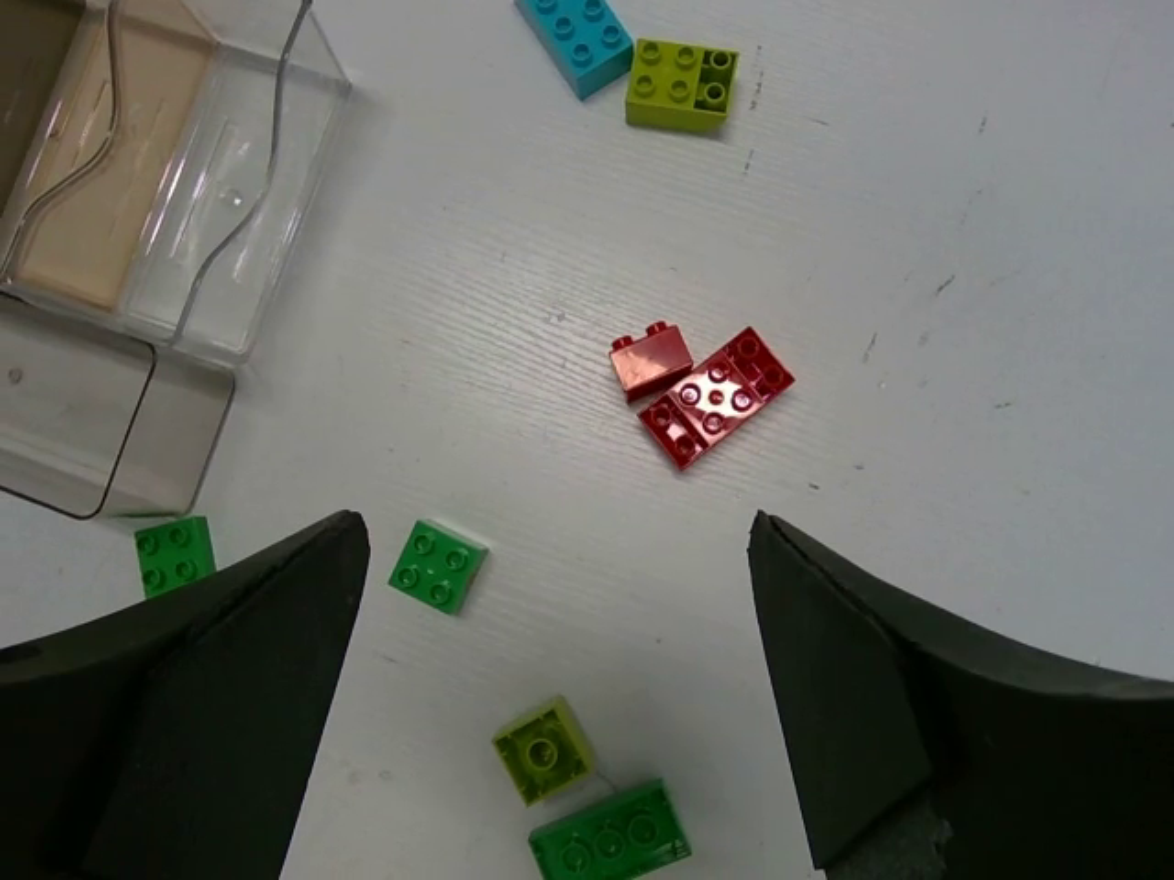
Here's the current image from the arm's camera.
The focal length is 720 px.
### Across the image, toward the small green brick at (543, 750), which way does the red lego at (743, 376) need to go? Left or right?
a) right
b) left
b

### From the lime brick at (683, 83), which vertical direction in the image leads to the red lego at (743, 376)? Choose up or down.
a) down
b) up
a

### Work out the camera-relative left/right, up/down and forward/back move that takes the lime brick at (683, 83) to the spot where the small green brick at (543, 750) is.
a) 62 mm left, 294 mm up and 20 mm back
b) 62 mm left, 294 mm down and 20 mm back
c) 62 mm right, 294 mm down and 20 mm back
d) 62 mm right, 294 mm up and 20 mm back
b

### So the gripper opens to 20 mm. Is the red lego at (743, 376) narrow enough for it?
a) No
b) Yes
a

